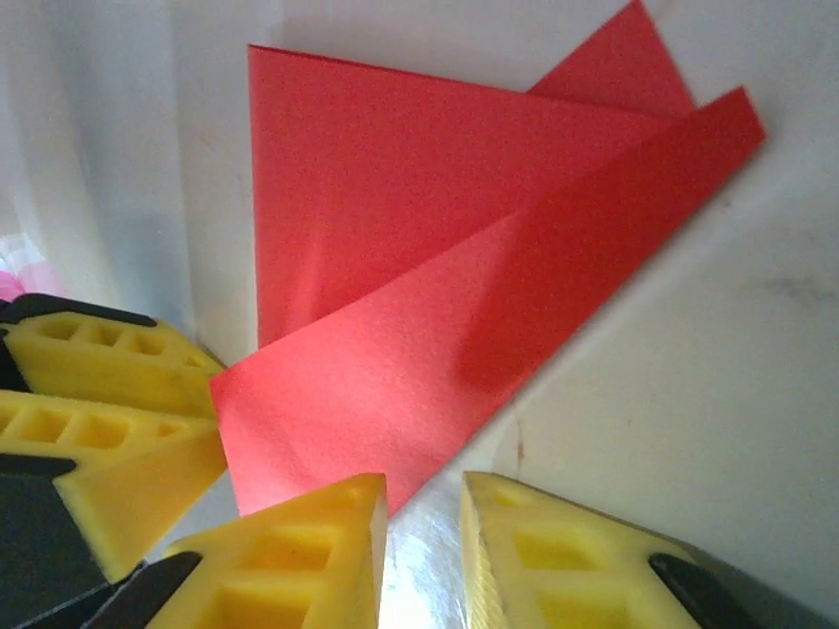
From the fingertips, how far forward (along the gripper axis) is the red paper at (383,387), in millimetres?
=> 10mm
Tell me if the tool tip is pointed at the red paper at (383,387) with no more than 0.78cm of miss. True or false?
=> False
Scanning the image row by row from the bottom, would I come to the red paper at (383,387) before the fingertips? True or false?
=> False
